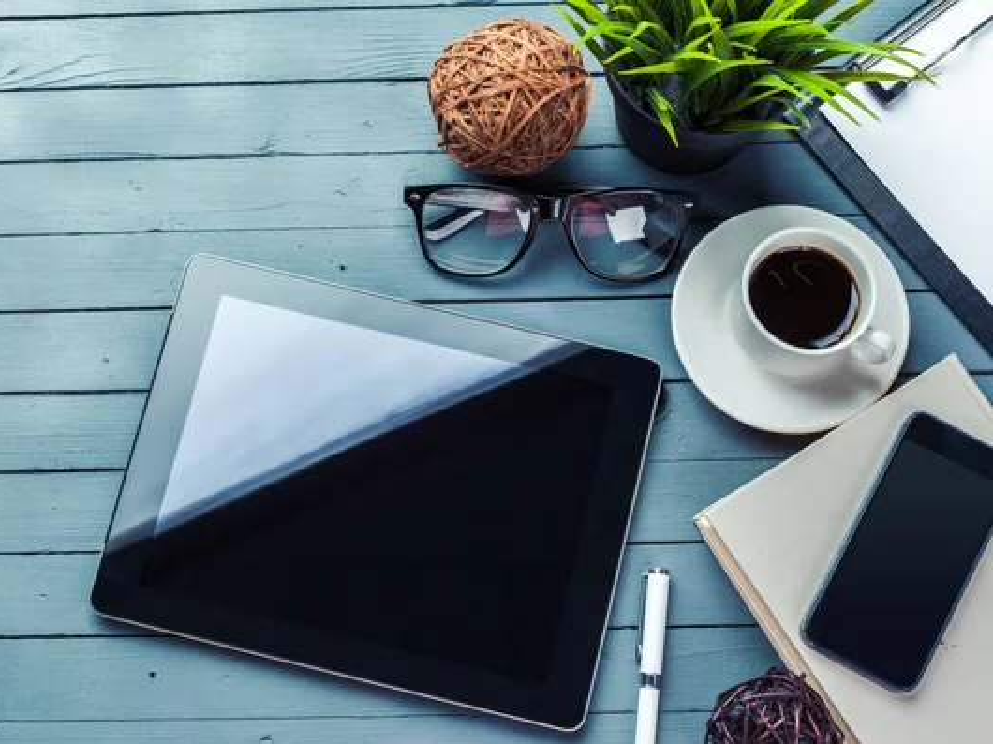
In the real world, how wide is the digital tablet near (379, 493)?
242mm
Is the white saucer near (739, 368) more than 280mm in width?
no
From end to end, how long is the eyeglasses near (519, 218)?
134mm
